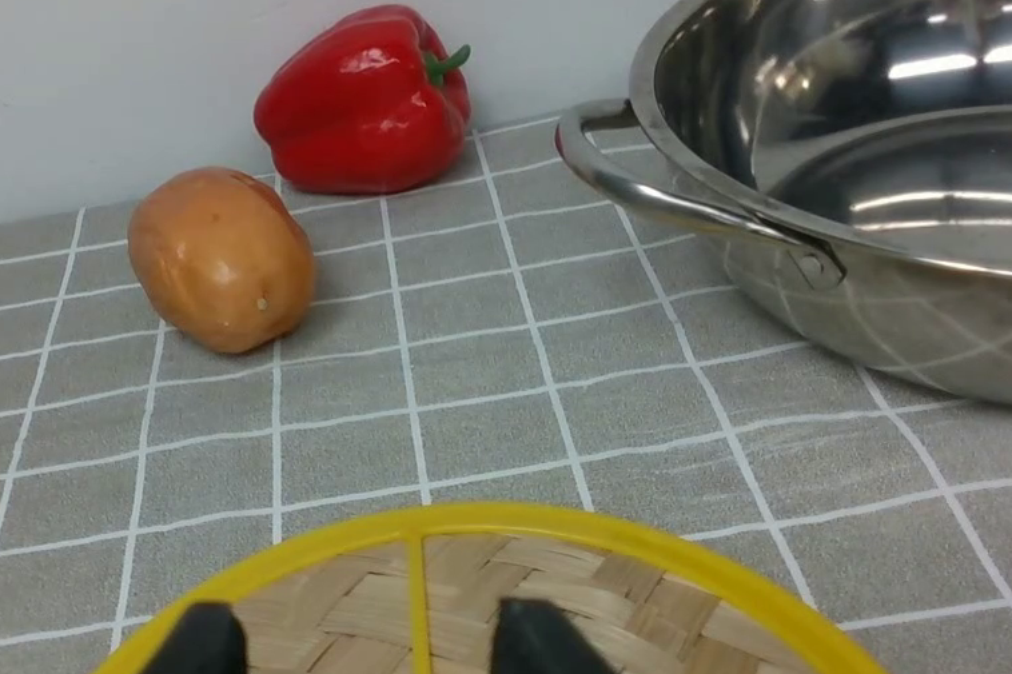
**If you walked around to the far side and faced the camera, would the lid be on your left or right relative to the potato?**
Left.

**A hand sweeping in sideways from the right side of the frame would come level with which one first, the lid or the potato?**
The lid.

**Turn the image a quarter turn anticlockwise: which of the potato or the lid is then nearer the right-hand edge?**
The lid.

